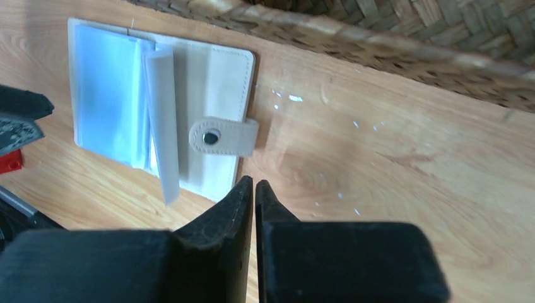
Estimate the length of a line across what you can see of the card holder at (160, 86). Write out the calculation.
True size ≈ 10.3 cm
Opposite edges: (145, 170), (170, 36)
Size in pixels = √((170 - 145)² + (170 - 36)²) = 136 px
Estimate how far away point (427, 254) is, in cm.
3.2
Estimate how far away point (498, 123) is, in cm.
13.1
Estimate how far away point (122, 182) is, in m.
0.23
